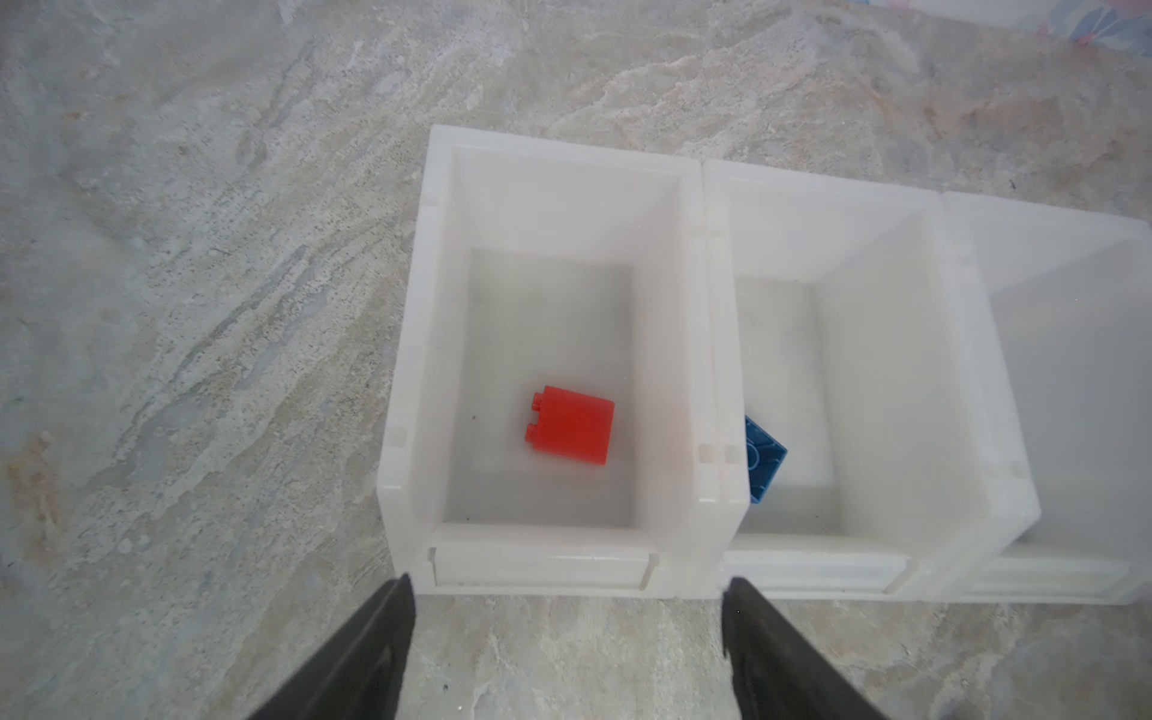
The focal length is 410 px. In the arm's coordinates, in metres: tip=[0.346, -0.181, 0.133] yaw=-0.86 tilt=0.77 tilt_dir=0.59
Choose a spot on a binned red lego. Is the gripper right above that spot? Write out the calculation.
Binned red lego: pixel (570, 431)
Spot straight below the gripper: (542, 559)
Error right in the image ≈ 0.015 m
Error up in the image ≈ 0.053 m
Image right, in the arm's axes = (cos(yaw), sin(yaw)) = (cos(-0.86), sin(-0.86)) = (0.652, -0.758)
Image up, in the arm's axes = (-sin(yaw), cos(yaw)) = (0.758, 0.652)
Move = error right × image right + error up × image up = 0.015 × (0.652, -0.758) + 0.053 × (0.758, 0.652) = (0.050, 0.023) m
Target = tip + move = (0.346, -0.181) + (0.050, 0.023) = (0.396, -0.158) m
Length of the move = √(0.050² + 0.023²) = 0.055 m
Lined up (within 0.02 m)? 0.055 ≥ 0.02, so no
